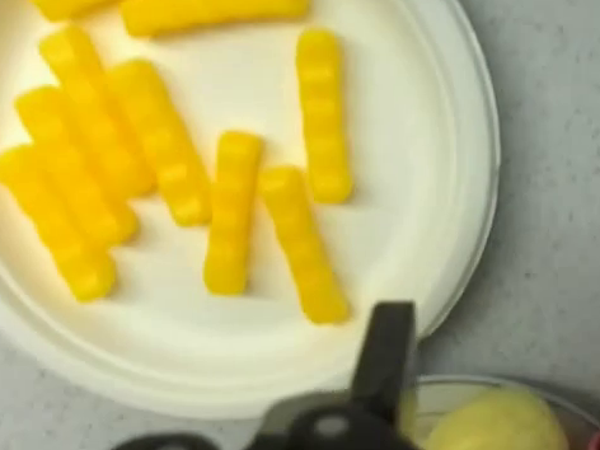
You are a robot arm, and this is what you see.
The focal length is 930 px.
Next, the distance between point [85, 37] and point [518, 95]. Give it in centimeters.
13.0
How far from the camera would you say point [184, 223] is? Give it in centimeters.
30.0
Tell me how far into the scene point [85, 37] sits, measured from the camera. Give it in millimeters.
293
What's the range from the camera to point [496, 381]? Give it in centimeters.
29.8
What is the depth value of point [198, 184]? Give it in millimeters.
298
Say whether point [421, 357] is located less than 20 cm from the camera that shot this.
No.
